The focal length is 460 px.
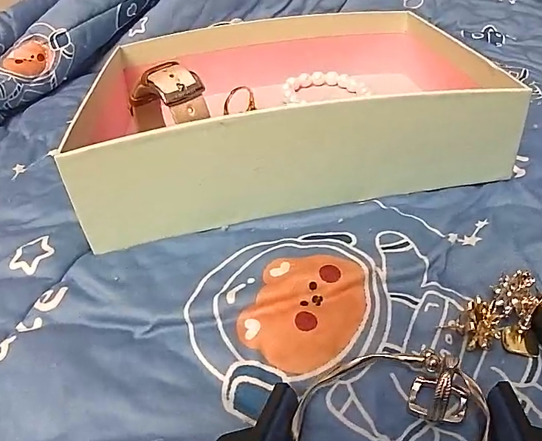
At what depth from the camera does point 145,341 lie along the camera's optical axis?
5.51 inches

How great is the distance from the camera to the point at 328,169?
0.585 feet

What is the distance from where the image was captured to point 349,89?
0.930ft

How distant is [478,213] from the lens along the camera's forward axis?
0.17 m

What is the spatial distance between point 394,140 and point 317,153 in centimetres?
3.1

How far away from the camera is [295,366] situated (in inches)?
5.04

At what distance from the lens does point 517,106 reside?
0.17 meters

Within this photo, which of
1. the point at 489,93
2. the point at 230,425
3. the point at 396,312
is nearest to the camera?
the point at 230,425

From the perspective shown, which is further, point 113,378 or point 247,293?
point 247,293

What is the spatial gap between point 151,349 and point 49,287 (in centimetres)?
6.0

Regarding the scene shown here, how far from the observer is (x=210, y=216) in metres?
0.18

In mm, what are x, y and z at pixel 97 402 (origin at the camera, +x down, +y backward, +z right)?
(51, -122, -55)

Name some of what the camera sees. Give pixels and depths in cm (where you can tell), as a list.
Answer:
- silver ring (440,391)
- blanket (21,315): 15.3 cm

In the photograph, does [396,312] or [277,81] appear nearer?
[396,312]

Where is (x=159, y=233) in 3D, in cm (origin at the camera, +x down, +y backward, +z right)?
(0.4, -18.2, -4.6)

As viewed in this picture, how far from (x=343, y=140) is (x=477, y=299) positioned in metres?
0.08

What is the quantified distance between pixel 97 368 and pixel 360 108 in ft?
0.42

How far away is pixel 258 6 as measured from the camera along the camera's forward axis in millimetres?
394
